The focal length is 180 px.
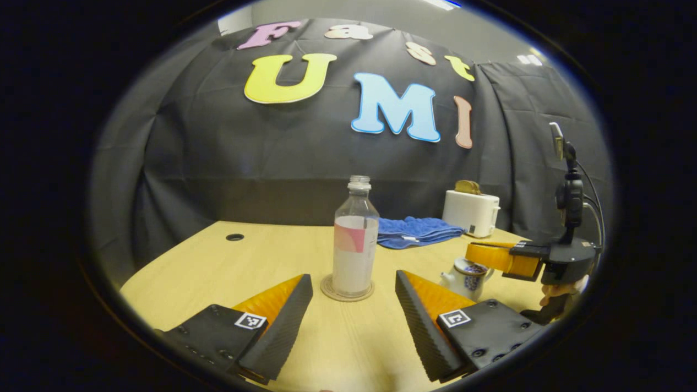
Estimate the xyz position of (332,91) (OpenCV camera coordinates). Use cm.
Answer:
(-5.7, -42.4, 52.4)

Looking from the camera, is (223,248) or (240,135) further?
(240,135)

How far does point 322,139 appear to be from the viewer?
0.548 meters

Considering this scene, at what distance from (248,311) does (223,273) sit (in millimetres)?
273

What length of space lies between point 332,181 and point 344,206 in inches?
14.15

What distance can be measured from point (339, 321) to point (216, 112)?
0.775m

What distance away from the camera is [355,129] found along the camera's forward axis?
1.854ft

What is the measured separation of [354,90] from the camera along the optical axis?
0.540 metres

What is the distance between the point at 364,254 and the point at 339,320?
0.120 m

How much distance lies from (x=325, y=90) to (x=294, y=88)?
0.111 meters

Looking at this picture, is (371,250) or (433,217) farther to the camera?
(433,217)

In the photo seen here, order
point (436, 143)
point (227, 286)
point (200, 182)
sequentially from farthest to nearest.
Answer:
point (436, 143) → point (200, 182) → point (227, 286)

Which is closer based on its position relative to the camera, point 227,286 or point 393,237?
point 227,286

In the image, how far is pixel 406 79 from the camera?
0.573m

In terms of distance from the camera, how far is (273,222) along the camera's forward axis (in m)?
0.563

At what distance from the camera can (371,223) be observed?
22.3cm

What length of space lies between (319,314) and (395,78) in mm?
873

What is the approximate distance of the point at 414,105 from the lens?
0.597 m

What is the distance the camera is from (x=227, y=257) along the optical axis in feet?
1.027

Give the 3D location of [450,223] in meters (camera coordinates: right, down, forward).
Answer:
(0.434, 0.129, 0.650)

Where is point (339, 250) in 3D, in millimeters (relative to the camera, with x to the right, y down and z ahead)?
(-12, 85, 230)

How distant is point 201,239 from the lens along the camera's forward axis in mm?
364

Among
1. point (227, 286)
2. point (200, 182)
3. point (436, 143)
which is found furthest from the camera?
point (436, 143)
